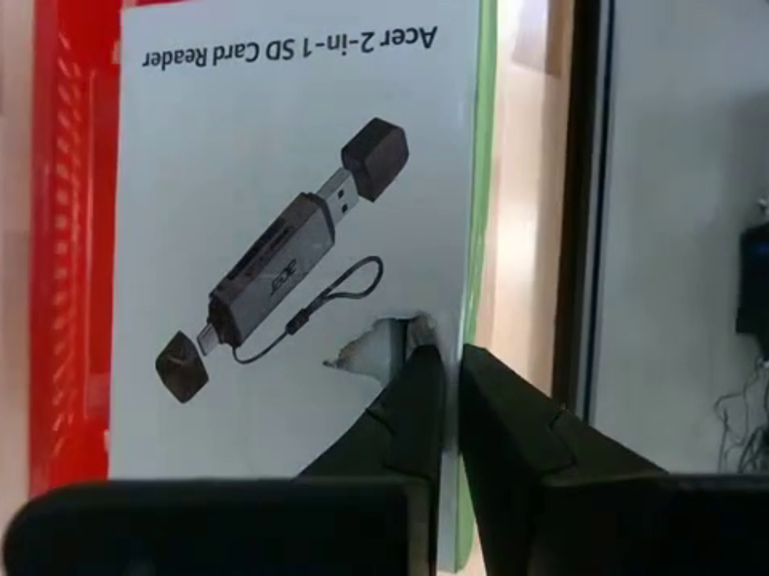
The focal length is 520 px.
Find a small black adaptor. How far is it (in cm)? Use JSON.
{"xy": [374, 154], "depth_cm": 11.0}
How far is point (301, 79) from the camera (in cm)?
11.3
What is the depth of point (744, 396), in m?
2.187
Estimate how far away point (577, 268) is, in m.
0.322
